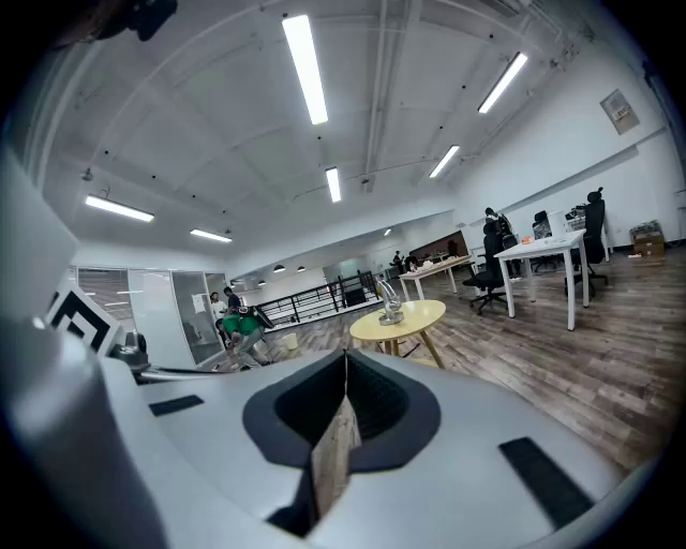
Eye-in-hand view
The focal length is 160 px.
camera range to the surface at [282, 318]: 5.34 m
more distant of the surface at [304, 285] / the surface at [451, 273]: the surface at [304, 285]
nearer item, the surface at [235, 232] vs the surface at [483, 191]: the surface at [483, 191]
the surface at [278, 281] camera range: 5.67 m
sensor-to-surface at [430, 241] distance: 5.66 m
